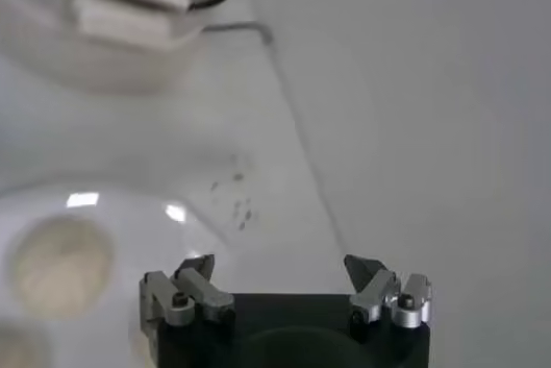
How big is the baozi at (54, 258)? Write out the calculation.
Actual size ≈ 8.4 cm
Edge pixels: (30, 231), (93, 301)
Size in the image = √((93 - 30)² + (301 - 231)²) = 94 px
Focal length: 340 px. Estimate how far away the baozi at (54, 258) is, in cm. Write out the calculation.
Distance from the camera = focal length × actual size / size in the image = 340 × 8.4 / 94 = 30.4 cm
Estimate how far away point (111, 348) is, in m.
0.312
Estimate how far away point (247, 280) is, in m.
0.402
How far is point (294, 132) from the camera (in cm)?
51.4
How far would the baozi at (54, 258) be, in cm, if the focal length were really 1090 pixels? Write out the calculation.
Distance from the camera = focal length × actual size / size in the image = 1090 × 8.4 / 94 = 97.4 cm
